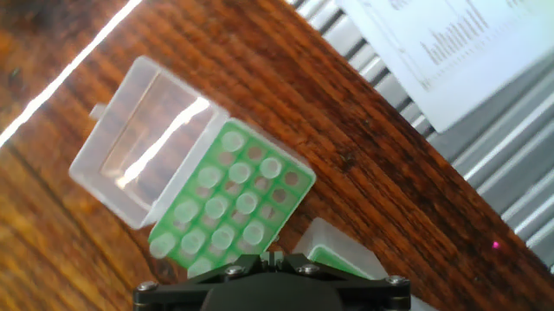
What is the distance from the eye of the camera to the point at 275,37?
43.4 centimetres

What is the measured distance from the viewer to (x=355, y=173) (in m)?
0.438

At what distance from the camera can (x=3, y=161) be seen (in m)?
0.468

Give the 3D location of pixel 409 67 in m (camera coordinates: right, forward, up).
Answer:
(0.141, 0.426, 0.092)

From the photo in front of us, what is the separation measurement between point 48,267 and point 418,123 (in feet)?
1.524

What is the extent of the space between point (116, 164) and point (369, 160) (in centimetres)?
26.7

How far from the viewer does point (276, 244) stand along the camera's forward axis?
0.450 meters

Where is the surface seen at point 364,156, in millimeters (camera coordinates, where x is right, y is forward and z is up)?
(95, 436, -5)

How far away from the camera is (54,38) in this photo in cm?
45.3

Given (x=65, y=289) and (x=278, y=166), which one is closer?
(x=278, y=166)

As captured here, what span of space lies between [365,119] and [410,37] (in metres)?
0.100

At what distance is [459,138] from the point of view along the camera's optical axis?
42.9cm

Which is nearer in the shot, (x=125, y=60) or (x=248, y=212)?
(x=248, y=212)

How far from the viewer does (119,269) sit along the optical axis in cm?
46.6

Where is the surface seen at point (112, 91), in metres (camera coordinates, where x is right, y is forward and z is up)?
(-0.192, 0.452, 0.070)

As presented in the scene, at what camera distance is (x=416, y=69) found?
1.397 ft

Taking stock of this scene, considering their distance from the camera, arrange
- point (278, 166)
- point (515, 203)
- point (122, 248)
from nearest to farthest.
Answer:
point (278, 166) < point (515, 203) < point (122, 248)

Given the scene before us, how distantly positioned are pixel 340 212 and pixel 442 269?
129 mm

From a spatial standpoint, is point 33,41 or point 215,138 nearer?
point 215,138

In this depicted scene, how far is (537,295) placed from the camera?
16.96 inches

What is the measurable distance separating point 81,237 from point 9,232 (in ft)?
0.300

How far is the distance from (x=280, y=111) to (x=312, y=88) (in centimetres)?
4.4

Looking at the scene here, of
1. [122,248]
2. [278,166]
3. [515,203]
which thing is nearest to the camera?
[278,166]
